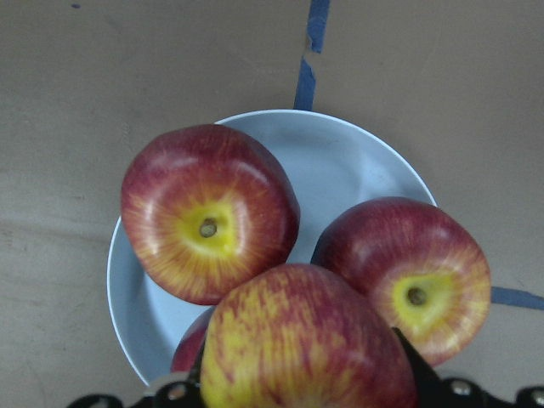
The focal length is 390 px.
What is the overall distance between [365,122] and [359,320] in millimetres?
132

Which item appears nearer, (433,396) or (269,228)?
(433,396)

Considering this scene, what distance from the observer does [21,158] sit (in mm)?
215

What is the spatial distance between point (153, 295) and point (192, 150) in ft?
0.343

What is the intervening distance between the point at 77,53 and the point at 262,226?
0.470 ft

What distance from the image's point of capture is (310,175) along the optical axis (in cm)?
21.7

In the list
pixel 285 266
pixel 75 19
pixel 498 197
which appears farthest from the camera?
pixel 498 197

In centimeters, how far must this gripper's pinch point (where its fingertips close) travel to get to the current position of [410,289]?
5.1

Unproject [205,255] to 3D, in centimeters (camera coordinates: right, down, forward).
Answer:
(-2.6, 2.0, 15.4)

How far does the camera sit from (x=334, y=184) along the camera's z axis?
0.716 ft

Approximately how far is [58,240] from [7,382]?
0.094 metres

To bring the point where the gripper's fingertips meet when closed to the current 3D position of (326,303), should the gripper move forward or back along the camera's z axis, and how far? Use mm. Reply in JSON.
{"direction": "back", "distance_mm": 42}

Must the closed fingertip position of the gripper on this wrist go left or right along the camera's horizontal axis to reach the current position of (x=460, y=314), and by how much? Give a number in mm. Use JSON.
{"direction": "right", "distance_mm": 65}

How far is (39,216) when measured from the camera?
220 millimetres

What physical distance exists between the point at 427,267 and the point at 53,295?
0.202 meters

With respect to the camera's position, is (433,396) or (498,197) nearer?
(433,396)

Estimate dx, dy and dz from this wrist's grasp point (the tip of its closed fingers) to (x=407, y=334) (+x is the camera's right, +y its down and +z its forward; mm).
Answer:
(43, -5, 1)

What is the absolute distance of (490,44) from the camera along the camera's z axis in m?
0.216

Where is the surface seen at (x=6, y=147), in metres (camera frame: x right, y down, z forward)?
(-0.145, -0.032, 0.214)

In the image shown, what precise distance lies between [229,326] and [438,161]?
6.45 inches

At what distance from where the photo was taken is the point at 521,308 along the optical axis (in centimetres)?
23.9

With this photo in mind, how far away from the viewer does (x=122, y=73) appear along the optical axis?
21.1cm

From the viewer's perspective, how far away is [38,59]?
0.208 meters

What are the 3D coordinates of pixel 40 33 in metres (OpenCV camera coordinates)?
(-0.123, -0.091, 0.207)

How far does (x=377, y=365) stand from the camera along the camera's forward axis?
110mm

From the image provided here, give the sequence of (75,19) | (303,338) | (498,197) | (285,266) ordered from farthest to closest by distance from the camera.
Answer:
(498,197), (75,19), (285,266), (303,338)

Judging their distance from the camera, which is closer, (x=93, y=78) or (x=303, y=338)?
(x=303, y=338)
